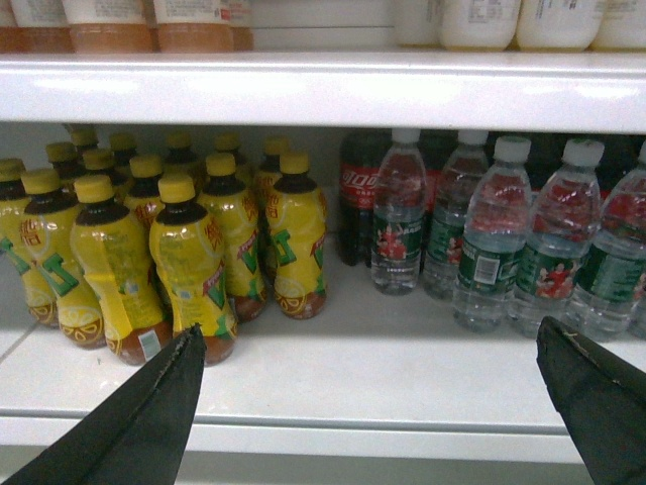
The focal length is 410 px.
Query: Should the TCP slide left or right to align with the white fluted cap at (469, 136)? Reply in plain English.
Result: Right, I think.
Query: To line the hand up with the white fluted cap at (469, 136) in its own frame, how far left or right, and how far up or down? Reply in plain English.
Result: Shift 14.4 cm right and 4.7 cm down.
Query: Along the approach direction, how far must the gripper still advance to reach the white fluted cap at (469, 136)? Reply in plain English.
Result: 36.9 cm more.
